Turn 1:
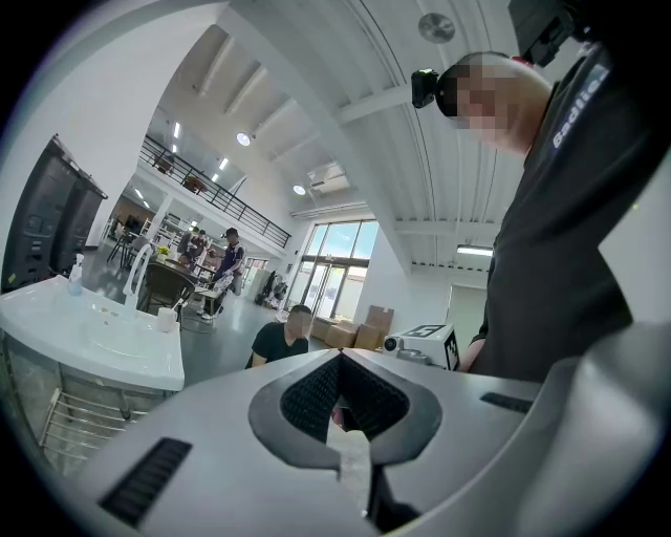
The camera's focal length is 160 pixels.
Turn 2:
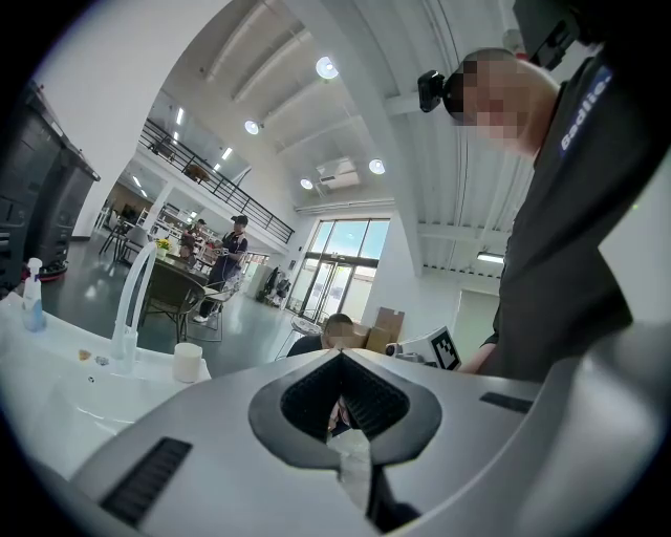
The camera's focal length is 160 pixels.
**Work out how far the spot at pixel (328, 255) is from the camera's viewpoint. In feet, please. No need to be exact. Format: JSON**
{"answer_ft": 19}

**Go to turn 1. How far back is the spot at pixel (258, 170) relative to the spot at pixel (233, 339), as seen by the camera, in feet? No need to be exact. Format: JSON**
{"answer_ft": 11}

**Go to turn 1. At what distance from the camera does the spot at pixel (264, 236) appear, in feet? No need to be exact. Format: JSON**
{"answer_ft": 20}

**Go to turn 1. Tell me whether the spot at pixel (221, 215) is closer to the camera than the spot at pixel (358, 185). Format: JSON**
{"answer": false}

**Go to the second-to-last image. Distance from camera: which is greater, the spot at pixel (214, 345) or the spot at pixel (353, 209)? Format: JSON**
{"answer": "spot at pixel (353, 209)"}

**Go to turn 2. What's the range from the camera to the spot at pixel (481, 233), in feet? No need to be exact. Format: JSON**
{"answer_ft": 6}

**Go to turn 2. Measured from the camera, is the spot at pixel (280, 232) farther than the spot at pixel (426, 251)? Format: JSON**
{"answer": true}

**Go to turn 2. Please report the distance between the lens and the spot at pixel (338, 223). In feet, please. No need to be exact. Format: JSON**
{"answer_ft": 20}

